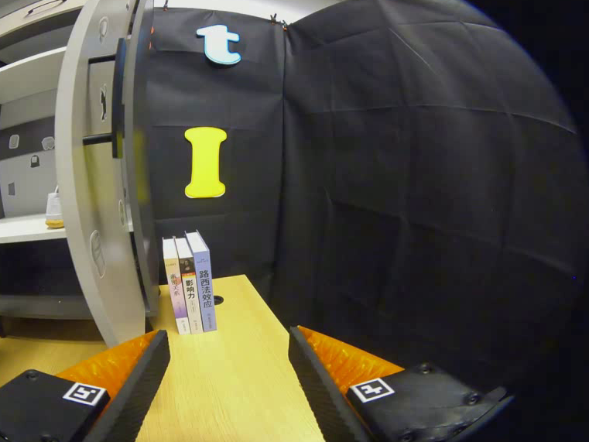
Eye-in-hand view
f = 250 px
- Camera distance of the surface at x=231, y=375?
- 40.3 cm
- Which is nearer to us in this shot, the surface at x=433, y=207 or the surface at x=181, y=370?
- The surface at x=181, y=370
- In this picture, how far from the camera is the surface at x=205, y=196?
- 83.5 cm
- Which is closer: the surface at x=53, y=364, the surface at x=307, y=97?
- The surface at x=53, y=364
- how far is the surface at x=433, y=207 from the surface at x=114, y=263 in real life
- 73.4 cm
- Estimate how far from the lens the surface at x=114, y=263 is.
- 23.0 cm
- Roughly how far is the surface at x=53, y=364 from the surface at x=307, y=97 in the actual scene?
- 125.3 cm
